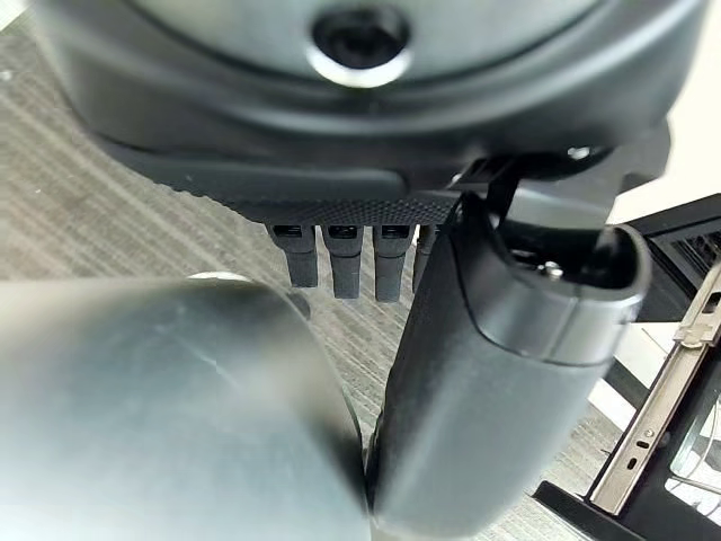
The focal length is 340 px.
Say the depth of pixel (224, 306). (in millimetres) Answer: approx. 76 millimetres
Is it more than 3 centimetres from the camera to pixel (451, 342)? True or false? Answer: true
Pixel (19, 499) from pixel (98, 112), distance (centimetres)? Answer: approx. 5.3 centimetres
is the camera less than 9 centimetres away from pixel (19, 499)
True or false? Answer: true
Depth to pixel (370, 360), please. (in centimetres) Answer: approx. 62.4 centimetres
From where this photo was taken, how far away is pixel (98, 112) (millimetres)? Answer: approx. 51 millimetres
